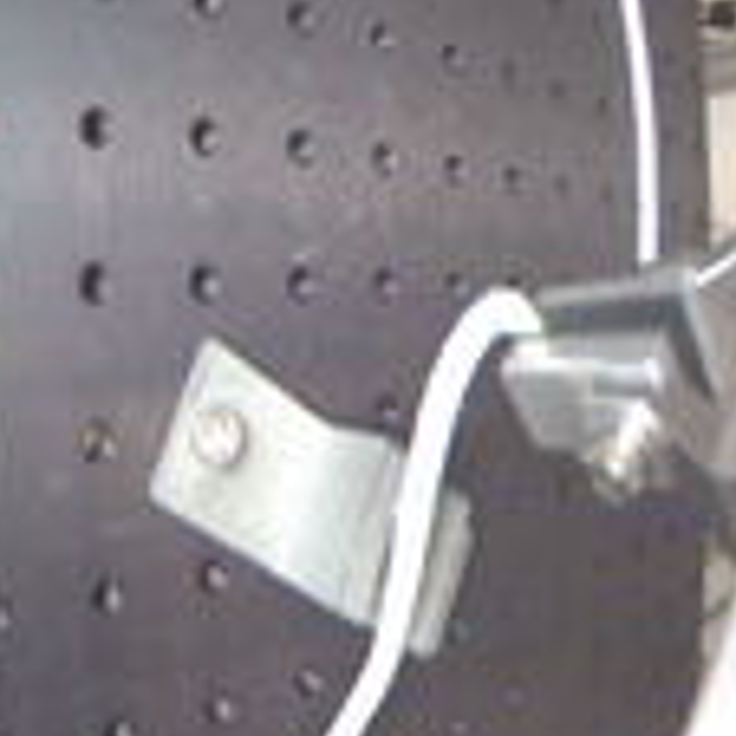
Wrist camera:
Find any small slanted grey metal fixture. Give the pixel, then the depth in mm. (x=309, y=498), 156 mm
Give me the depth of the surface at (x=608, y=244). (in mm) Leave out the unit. 230
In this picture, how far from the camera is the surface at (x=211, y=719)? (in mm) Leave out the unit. 149
